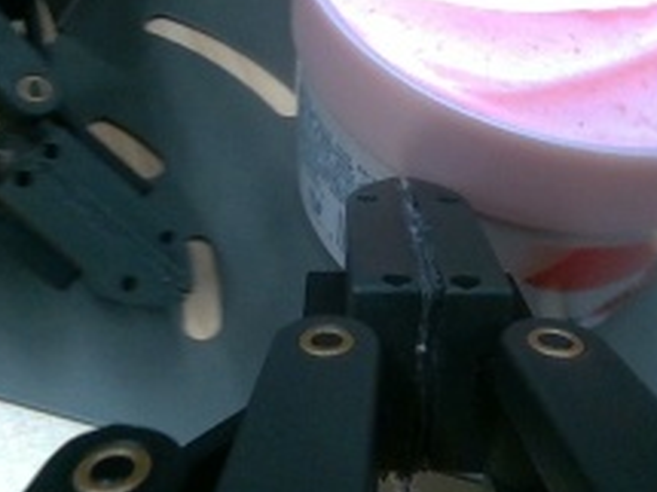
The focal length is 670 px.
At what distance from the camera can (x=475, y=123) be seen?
0.087 metres

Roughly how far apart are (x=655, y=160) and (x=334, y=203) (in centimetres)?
5.6

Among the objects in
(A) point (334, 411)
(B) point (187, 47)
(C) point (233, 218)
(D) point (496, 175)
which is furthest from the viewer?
(B) point (187, 47)

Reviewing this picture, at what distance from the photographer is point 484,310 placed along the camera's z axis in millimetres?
75

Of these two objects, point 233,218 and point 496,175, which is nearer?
point 496,175

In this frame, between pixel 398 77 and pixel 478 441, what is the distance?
0.045 m

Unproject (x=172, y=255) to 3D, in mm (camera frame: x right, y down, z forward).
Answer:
(-30, 2, 130)

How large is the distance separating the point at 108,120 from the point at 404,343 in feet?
0.404

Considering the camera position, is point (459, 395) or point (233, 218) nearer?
point (459, 395)

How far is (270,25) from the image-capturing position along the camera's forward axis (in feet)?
0.626

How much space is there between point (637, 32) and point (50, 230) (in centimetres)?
10.3

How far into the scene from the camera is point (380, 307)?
0.076 m

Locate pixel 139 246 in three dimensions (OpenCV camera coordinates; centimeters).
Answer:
(-3.6, 0.0, 12.7)

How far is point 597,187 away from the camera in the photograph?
3.76 inches

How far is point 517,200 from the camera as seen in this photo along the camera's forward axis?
8.8 cm

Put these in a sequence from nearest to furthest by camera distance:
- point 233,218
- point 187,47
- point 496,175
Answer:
1. point 496,175
2. point 233,218
3. point 187,47

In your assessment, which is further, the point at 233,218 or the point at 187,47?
the point at 187,47

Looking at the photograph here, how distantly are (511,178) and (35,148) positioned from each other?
8.5 centimetres

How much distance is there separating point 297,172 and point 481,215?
0.253 ft

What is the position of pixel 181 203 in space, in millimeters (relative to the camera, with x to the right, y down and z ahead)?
(-35, -10, 160)

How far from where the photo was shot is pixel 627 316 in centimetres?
14.9

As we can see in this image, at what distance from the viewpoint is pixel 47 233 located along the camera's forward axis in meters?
0.118

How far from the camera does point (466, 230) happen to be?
0.277 feet
